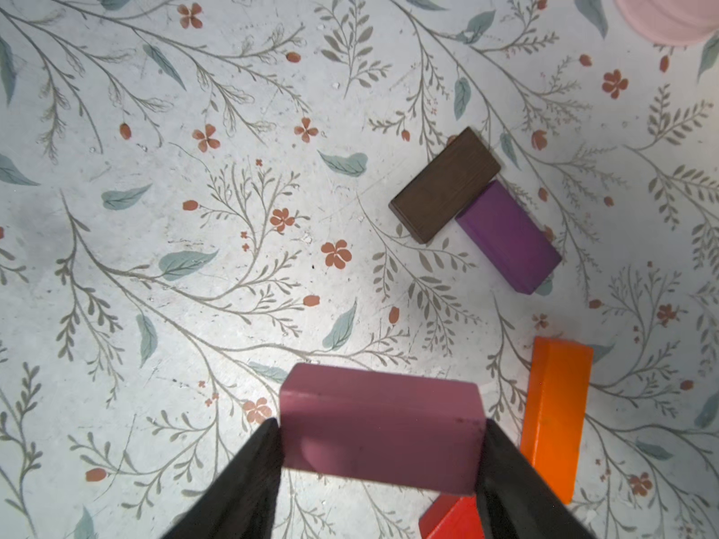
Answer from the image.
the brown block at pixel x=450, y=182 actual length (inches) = 2.4
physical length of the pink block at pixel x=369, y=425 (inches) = 2.3
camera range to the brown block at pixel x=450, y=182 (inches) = 6.6
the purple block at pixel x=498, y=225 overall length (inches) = 2.4
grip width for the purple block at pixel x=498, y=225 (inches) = 1.2
